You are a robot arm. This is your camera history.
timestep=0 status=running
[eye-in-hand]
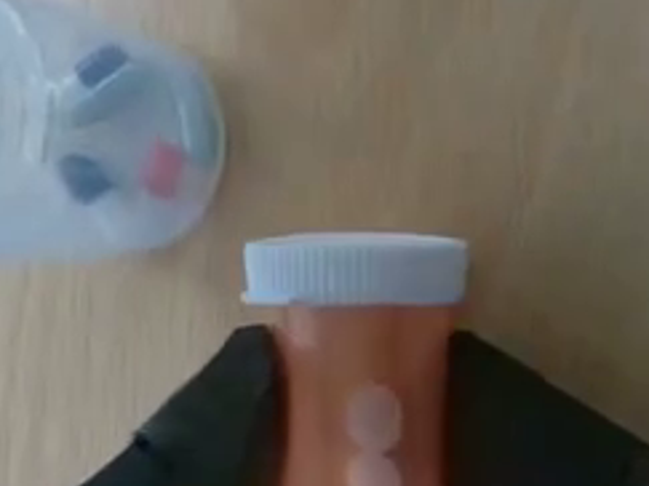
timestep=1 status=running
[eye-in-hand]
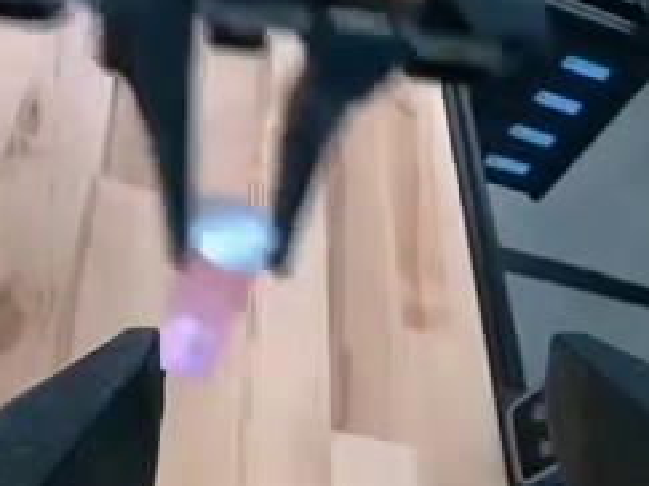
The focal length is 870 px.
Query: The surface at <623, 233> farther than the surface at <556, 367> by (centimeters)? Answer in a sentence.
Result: The range offset of the surface at <623, 233> beyond the surface at <556, 367> is 201.0 centimeters.
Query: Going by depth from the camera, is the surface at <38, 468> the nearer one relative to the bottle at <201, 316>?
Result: yes
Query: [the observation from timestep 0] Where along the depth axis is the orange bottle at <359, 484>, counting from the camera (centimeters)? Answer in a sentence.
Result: The orange bottle at <359, 484> lies at roughly 9.5 centimeters from the camera.
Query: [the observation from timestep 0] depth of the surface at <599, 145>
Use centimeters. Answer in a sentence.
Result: The surface at <599, 145> is at a depth of 10.5 centimeters.
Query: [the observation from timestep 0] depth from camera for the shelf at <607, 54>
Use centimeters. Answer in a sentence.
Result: From where the picture was taken, the shelf at <607, 54> is about 10.5 centimeters away.
